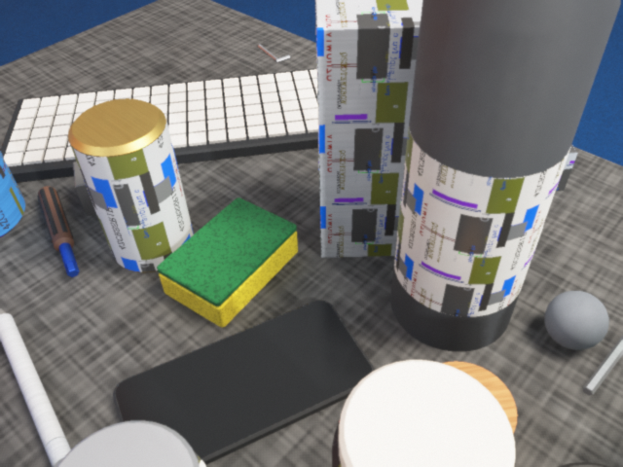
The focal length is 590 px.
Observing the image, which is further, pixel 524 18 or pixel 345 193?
pixel 345 193

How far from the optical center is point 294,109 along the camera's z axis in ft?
1.96

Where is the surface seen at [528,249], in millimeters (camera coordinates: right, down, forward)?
(128, 10, 351)

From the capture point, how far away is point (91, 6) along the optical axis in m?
2.29

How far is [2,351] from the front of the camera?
0.42m

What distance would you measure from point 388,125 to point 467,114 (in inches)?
4.24

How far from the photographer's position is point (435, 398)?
225 mm

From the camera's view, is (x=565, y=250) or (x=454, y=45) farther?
(x=565, y=250)

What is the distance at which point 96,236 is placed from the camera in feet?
1.64

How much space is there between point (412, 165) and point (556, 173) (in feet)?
0.25

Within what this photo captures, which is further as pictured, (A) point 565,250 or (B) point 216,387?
(A) point 565,250

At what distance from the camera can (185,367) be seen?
0.40 meters

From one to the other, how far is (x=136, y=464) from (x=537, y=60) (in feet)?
0.76

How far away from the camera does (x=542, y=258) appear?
469 mm

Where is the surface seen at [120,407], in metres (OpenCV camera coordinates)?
(-0.122, 0.110, 0.377)

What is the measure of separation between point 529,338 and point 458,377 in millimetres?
208

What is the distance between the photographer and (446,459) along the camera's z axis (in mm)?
208
